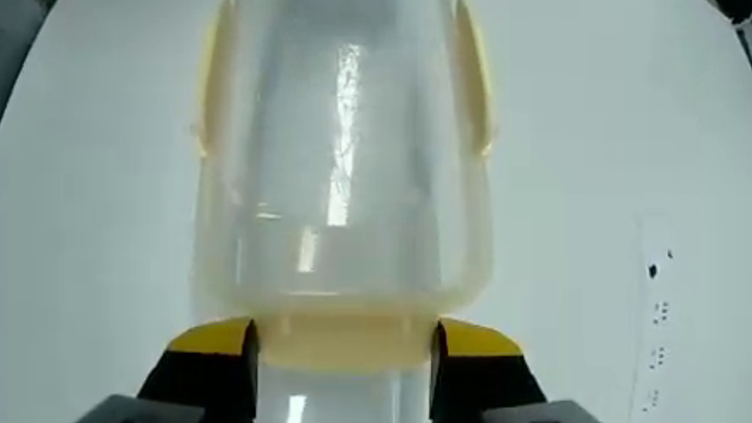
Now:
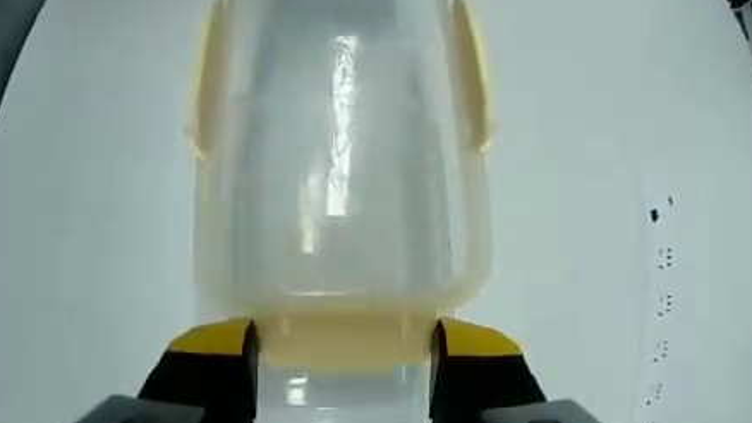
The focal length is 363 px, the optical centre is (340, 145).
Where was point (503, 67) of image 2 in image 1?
[499, 102]
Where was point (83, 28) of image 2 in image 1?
[82, 48]
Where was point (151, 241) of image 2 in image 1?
[148, 268]
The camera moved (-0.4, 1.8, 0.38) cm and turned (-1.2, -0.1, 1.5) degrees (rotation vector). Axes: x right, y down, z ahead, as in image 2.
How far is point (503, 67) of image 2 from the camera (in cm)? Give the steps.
In image 1: (499, 102)
Lens distortion: too large to triangulate
Estimated depth ≈ 25.5 cm
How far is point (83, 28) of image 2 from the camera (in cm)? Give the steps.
In image 1: (82, 48)
Lens distortion: too large to triangulate
Estimated depth ≈ 24.7 cm
